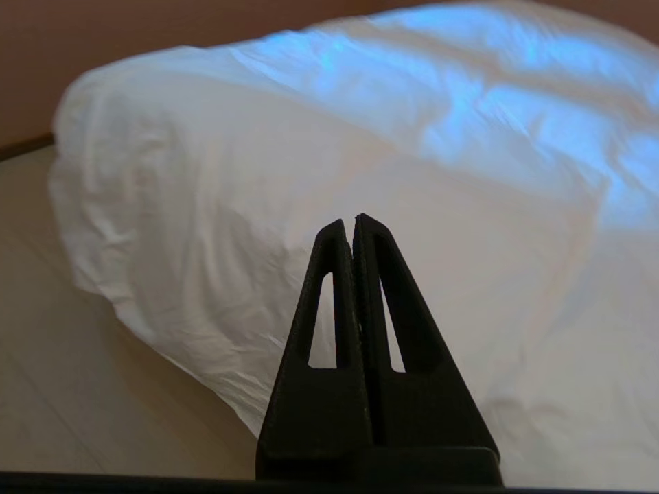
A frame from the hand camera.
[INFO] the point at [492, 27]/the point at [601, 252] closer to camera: The point at [601, 252].
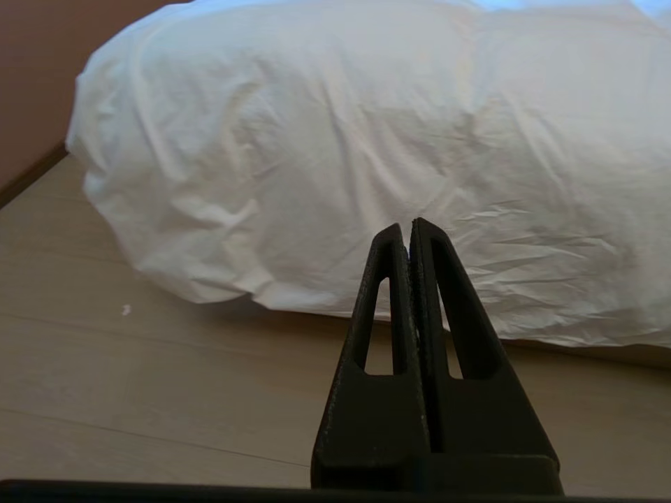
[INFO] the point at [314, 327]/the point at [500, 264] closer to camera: The point at [500, 264].
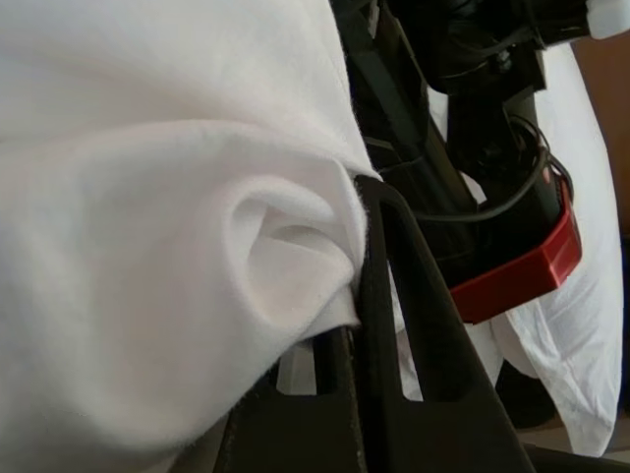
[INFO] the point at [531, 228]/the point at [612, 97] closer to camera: The point at [531, 228].
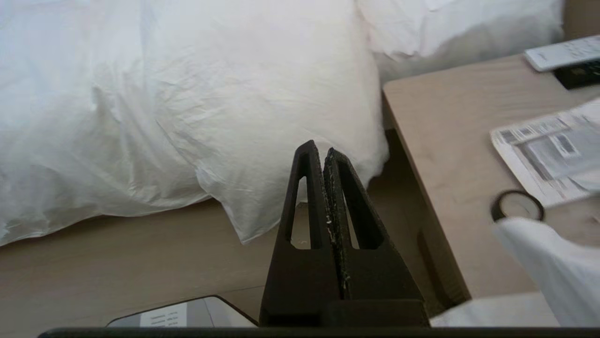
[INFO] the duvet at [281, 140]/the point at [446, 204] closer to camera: The point at [446, 204].
